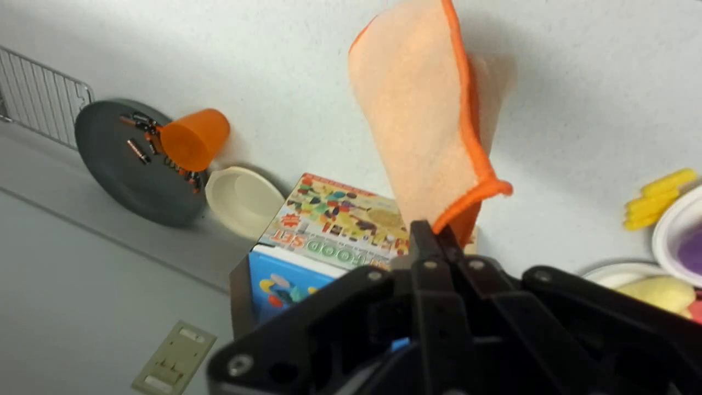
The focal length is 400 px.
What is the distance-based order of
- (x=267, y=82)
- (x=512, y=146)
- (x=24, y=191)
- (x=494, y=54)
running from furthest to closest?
(x=24, y=191), (x=267, y=82), (x=512, y=146), (x=494, y=54)

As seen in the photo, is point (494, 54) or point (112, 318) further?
point (112, 318)

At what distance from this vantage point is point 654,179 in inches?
19.19

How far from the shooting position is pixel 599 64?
43.0 centimetres

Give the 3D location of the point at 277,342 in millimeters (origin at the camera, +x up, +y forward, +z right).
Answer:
(-33, 93, -17)

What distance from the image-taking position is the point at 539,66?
0.448 metres

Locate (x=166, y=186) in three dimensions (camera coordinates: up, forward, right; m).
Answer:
(0.022, 0.759, -0.350)

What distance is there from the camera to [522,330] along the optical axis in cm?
9.0

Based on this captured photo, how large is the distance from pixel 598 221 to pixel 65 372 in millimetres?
786

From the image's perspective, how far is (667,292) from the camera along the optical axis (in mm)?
527

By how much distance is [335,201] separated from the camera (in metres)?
0.602

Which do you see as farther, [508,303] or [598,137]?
[598,137]

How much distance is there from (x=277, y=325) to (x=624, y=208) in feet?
1.841

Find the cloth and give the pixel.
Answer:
(406, 99)

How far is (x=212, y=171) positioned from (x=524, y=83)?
0.515 m

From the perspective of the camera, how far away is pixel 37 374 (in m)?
0.580

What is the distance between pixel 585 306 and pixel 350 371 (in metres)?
0.066

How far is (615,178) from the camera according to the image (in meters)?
0.500
